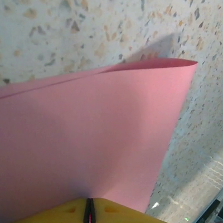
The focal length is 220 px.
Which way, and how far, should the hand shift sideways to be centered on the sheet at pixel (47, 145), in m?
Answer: Left by 0.012 meters.
